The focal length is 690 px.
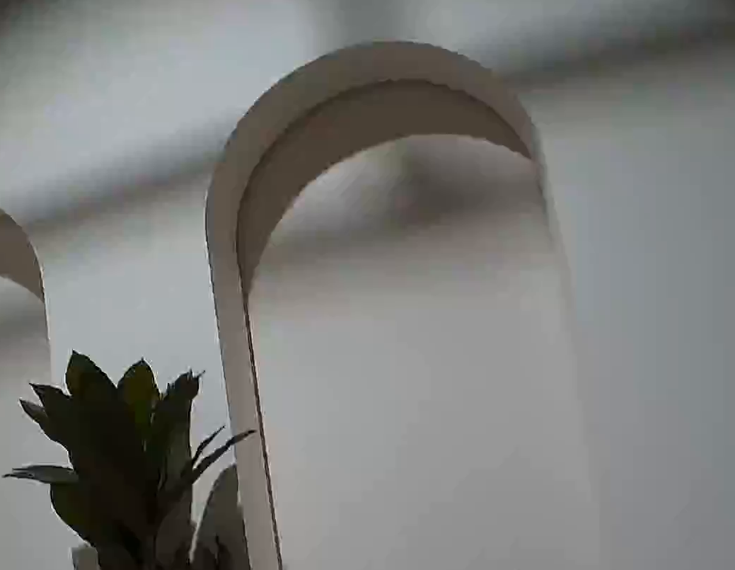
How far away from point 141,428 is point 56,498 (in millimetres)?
233

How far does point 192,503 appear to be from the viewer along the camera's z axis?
5.050 feet

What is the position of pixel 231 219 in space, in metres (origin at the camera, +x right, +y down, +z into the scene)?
(-0.350, -0.185, 1.849)

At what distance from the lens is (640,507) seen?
134.3cm

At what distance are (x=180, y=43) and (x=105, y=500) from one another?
3.922 ft

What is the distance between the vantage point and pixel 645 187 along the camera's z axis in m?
1.505

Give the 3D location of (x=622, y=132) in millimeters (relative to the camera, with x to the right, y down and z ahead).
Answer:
(538, -328, 1544)

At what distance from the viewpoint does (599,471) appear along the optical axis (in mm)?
1465

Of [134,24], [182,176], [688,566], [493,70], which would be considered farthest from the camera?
[134,24]

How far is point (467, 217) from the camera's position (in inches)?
69.67

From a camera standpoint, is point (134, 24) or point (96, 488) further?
point (134, 24)

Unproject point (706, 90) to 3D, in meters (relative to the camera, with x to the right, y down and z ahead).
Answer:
(0.713, -0.421, 1.527)

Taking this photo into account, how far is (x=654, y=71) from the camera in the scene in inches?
61.48

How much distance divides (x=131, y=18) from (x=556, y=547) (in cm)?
174.7

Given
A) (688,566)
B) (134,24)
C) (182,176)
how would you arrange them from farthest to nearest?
(134,24) > (182,176) > (688,566)

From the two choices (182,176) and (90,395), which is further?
(182,176)

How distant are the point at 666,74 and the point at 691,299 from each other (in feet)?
1.609

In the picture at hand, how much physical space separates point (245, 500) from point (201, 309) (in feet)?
1.554

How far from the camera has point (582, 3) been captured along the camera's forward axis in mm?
1637

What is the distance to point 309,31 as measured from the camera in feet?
5.833

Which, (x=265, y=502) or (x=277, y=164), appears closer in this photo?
(x=265, y=502)

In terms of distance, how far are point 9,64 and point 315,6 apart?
0.926 m

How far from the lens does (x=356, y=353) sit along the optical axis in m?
1.750
